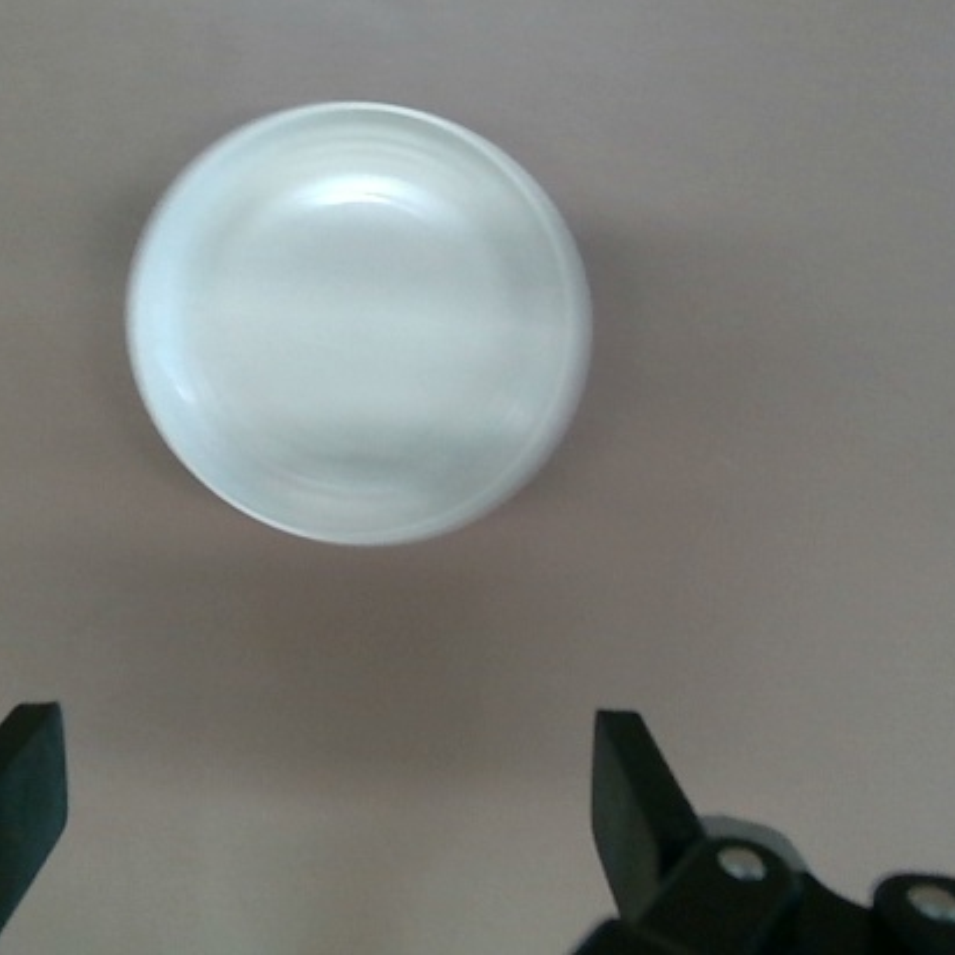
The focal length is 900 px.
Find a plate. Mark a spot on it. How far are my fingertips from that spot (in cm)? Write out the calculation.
Where the fingertips would meet: pixel (337, 728), depth ≈ 16.4 cm
Plate: pixel (361, 314), depth ≈ 41.3 cm
Forward = object depth − fingertip depth = 41.3 − 16.4 = 24.9 cm
Right of the fingertips ≈ -0.5 cm
Down from the fingertips ≈ -9.9 cm
Straight-line distance = √(forward² + right² + down²) = √(24.9² + (-0.5)² + (-9.9)²) = 26.8 cm
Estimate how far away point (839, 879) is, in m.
0.503
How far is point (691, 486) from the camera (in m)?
0.440
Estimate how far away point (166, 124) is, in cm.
39.3
